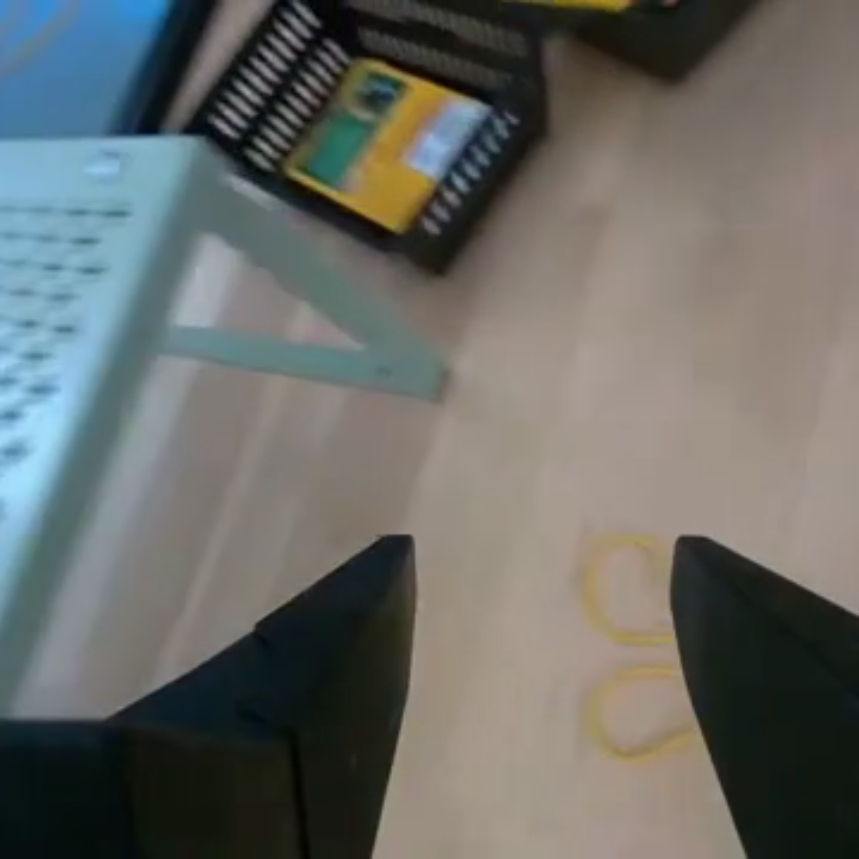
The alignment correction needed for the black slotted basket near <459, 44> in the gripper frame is 2 centimeters to the left and 10 centimeters up.
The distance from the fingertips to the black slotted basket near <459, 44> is 30 centimeters.
